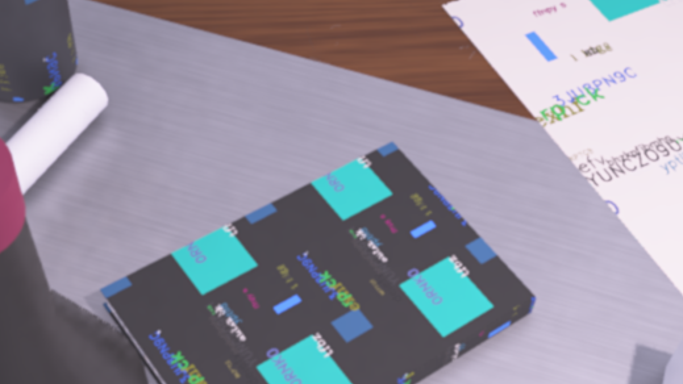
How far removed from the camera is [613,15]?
0.77 meters

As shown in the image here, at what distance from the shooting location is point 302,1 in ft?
2.49

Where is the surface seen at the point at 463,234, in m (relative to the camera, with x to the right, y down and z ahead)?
(0.066, 0.023, 0.631)

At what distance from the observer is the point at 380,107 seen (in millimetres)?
705

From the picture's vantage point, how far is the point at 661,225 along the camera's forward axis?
66.2 cm

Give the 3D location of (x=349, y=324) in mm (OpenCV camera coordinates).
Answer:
(4, 67, 591)

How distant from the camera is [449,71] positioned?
2.387ft

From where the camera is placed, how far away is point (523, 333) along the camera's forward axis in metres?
0.61

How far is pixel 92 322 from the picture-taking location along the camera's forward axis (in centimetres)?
35.2

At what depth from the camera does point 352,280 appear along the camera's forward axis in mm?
608

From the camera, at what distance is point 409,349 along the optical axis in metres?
0.58

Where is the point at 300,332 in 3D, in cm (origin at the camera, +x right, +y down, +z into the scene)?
(-2.1, 7.1, 58.6)
